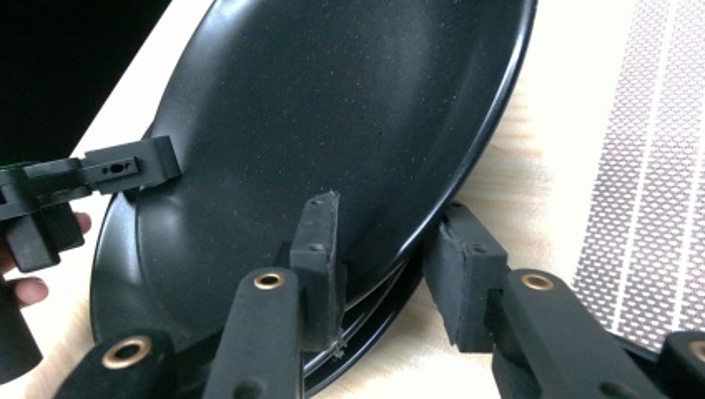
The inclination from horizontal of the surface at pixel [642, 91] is 1 degree.
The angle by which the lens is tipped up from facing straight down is 40 degrees.
